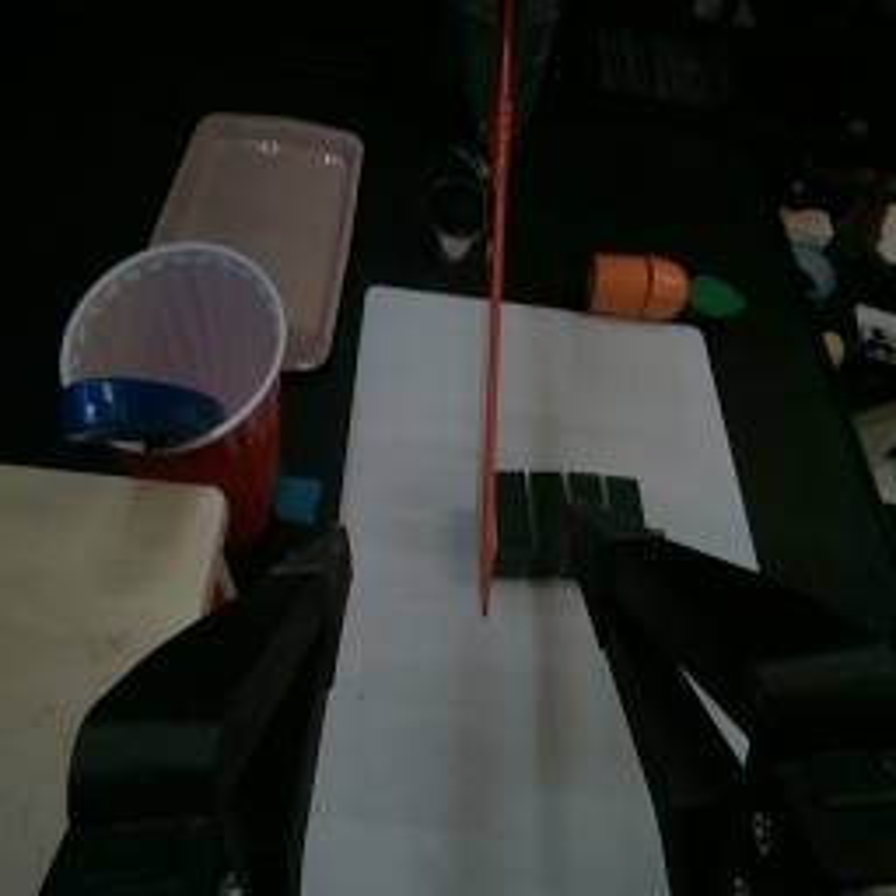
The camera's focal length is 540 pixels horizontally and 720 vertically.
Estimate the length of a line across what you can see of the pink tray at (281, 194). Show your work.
Real size ≈ 15.7 cm
Opposite edges: (158, 219), (344, 254)
Apparent size = √((344 - 158)² + (254 - 219)²) = 189 px
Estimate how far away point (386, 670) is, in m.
0.32
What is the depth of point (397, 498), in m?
0.37
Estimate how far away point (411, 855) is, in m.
0.28
